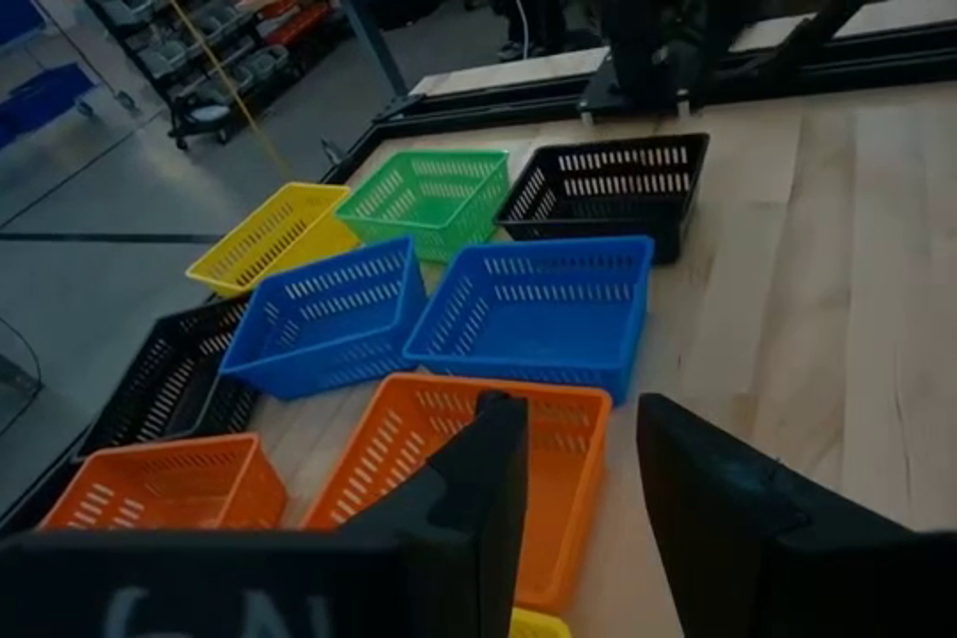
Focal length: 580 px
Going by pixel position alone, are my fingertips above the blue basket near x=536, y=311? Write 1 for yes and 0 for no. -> 0.
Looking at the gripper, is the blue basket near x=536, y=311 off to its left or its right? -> Hmm, left.
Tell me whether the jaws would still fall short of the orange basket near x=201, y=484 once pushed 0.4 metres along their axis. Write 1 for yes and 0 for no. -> 0
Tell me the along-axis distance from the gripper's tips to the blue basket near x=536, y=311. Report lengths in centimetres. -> Close to 33.1 centimetres.
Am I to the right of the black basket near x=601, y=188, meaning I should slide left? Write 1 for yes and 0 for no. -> 0
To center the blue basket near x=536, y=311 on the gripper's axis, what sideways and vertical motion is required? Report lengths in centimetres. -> To center the blue basket near x=536, y=311 on the tool axis, the gripper moves 1.3 centimetres to the left and 8.9 centimetres down.
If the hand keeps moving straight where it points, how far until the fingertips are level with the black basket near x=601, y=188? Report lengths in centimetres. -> About 44.3 centimetres, forward only.
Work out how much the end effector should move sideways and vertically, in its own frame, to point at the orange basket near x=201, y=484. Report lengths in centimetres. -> Move the gripper 25.4 centimetres to the left and 19.3 centimetres down.
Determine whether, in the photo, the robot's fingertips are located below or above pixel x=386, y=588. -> The robot's fingertips appear above pixel x=386, y=588 in the photo.
